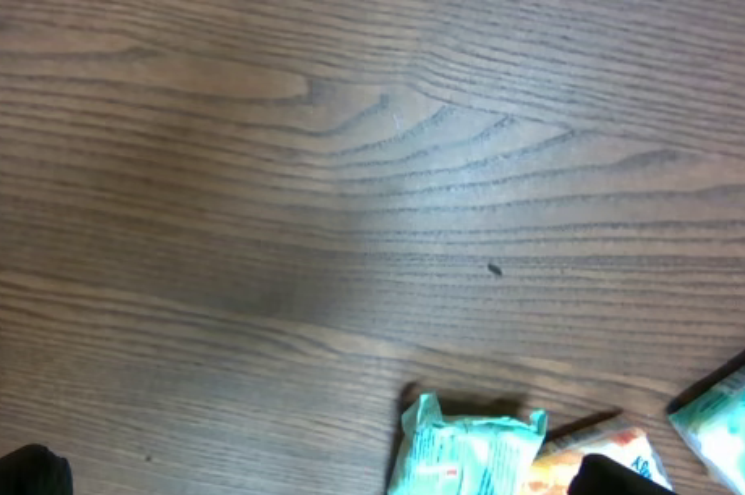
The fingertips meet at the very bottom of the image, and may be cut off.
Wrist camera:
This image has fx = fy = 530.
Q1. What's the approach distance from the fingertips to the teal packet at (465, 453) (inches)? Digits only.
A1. 5.3

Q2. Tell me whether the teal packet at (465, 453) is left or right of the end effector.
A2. right

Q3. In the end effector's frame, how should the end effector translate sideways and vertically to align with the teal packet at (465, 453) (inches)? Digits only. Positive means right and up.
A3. (3.1, -4.7)

